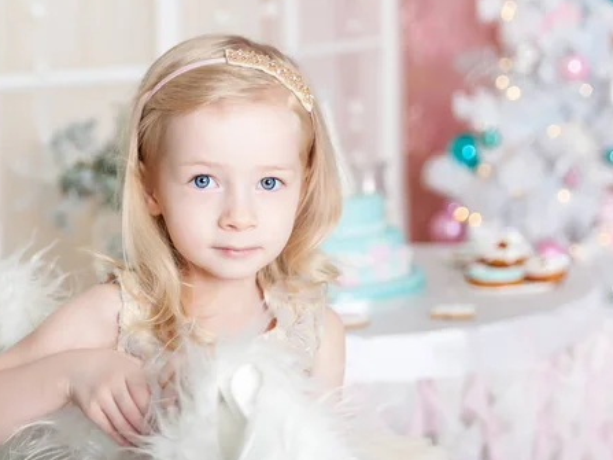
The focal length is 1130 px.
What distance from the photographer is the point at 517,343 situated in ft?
7.03

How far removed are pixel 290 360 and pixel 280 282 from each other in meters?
0.48

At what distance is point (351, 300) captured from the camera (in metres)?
2.27

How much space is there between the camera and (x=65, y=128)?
304 cm

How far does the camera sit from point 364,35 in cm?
394

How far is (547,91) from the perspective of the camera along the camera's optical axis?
3.54 m

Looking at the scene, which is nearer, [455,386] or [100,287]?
[100,287]

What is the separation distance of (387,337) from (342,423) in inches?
35.3

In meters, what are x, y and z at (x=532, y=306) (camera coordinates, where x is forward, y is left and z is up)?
(2.26, -0.45, -0.15)

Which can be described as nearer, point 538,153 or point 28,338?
point 28,338

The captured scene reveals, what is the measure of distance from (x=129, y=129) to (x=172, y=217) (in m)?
0.14

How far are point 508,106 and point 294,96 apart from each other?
217 cm

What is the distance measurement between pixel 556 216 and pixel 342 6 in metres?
1.07

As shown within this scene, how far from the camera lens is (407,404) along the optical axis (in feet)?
6.80

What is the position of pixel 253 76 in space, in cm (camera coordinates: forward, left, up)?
(142, 7, 19)

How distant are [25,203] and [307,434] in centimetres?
214

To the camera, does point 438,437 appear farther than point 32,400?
Yes

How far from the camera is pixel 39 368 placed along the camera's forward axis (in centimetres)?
129

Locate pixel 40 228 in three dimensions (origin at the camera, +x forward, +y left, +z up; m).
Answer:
(3.09, 0.73, 0.00)

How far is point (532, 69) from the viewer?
3.55 metres

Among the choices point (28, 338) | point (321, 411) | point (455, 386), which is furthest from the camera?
point (455, 386)

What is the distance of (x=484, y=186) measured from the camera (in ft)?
11.9

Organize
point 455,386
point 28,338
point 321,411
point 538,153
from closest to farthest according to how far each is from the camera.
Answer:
point 321,411
point 28,338
point 455,386
point 538,153
